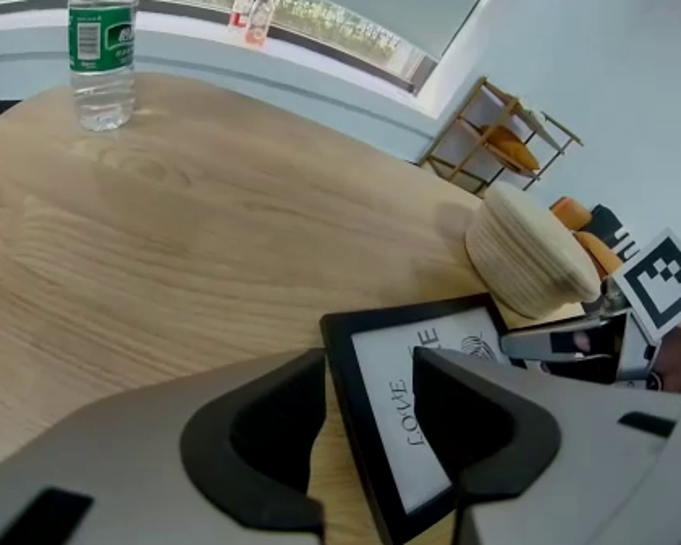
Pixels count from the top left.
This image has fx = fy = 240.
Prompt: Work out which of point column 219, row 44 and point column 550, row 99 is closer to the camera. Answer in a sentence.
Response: Between point column 219, row 44 and point column 550, row 99, the lens is nearest to point column 219, row 44.

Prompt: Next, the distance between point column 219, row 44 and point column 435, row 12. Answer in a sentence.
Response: A string stretched from point column 219, row 44 to point column 435, row 12 would measure 1042 mm.

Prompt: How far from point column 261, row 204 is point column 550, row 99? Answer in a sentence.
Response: The Euclidean distance from point column 550, row 99 to point column 261, row 204 measures 2107 mm.

